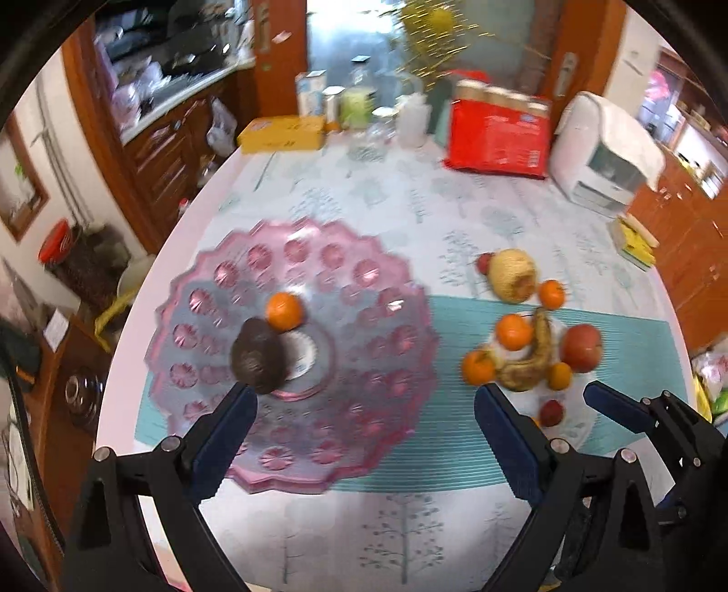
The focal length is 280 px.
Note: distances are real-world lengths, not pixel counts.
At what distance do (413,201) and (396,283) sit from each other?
23.0 cm

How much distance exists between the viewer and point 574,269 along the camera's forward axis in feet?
1.298

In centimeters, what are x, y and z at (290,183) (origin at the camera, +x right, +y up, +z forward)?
(-12.6, 22.1, 45.0)

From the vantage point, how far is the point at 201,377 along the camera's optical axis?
23.8 cm

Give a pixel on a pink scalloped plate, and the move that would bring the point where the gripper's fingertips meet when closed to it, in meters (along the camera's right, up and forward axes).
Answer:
[373, 364], offset (0.011, -0.019, 0.136)

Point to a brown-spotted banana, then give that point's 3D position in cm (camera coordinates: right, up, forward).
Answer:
(528, 360), at (18.4, -5.7, 26.8)

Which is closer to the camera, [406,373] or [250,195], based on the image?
[406,373]

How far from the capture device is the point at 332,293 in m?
0.311

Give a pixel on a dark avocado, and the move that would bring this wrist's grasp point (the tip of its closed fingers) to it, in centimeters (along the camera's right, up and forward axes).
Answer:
(257, 362), offset (-9.2, -1.3, 10.2)

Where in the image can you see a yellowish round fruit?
(512, 276)

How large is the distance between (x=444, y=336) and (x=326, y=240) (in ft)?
0.569

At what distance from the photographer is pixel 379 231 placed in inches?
15.56

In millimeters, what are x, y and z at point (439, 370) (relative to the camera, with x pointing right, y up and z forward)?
(84, -67, 293)

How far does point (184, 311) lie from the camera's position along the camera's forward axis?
0.253 metres

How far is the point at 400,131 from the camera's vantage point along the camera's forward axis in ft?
1.755

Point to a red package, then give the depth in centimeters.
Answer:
[496,137], 44.7 centimeters

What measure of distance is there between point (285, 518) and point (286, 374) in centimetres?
14.6

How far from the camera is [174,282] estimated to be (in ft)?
0.817

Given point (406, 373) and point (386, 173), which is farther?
point (386, 173)

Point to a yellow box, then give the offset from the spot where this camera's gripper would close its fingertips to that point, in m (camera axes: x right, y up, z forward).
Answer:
[282,133], offset (-0.166, 0.399, 0.353)

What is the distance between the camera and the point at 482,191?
0.482 m

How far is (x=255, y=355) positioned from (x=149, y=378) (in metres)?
0.168

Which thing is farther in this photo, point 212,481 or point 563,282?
point 563,282
